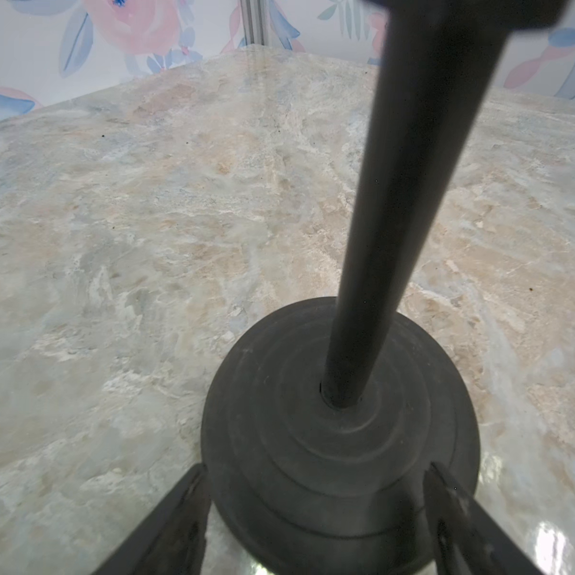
By how much should the gripper move forward to bring its tips level with the disc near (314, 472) in mm? -> 9
How far do I need to slide sideways to line up with the disc in mm? Count right as positive. -> -2
